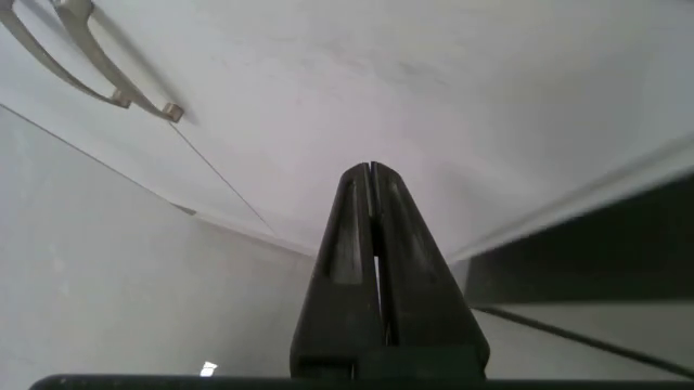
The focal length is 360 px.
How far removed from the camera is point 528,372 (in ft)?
2.673

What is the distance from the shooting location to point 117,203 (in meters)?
0.936

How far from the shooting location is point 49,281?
0.886m

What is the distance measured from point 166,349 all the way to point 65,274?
32.6cm

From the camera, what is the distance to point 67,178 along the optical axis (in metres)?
0.963

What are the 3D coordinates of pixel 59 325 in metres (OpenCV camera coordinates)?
(-0.699, 0.329, 0.866)

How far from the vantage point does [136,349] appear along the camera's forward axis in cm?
85.0

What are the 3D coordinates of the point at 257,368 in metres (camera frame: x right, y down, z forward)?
(-0.202, 0.418, 0.831)

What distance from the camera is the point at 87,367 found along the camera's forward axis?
0.853 m

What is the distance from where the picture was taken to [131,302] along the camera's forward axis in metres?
0.871

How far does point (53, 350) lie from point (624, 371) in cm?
136.5

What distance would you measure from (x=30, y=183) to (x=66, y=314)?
1.248 feet

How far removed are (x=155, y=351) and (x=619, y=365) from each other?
1105mm

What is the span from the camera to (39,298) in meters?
0.879
